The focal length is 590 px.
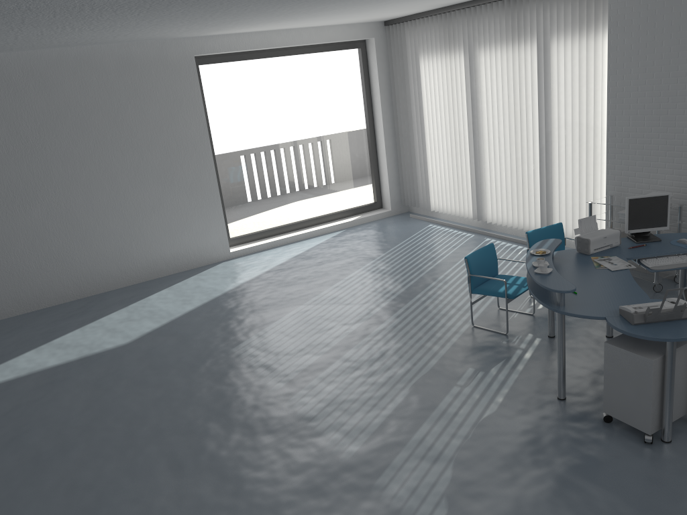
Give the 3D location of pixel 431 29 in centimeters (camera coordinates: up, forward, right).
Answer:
(333, 870, 128)

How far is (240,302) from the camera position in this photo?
23.6ft

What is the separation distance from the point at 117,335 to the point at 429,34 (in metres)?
6.04

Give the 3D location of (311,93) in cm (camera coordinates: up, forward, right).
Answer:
(264, 957, -51)

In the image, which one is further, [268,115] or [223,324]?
[268,115]

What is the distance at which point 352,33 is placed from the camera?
30.7 feet

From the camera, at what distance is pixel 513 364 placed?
16.5 feet

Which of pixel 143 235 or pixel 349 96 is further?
pixel 349 96

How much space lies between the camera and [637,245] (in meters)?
5.21

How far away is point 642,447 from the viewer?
12.5ft

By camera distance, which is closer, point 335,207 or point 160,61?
point 160,61

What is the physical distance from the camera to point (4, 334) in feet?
23.4

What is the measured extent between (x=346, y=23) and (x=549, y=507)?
7612 millimetres

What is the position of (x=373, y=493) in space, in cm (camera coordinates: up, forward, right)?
(-147, 370, 19)

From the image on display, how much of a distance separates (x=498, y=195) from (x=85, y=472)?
6.26 metres

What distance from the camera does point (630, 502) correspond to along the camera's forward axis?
3373 mm

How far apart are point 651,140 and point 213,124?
5.85 meters

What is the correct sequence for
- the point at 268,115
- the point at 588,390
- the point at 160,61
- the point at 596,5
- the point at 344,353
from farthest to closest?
the point at 268,115 > the point at 160,61 > the point at 596,5 > the point at 344,353 > the point at 588,390

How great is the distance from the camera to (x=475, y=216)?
8927 millimetres

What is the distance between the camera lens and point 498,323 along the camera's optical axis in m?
5.80

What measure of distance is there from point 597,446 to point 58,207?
6870mm

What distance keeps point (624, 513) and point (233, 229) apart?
7.15 metres

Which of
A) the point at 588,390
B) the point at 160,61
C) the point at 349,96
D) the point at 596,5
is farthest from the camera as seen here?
the point at 349,96
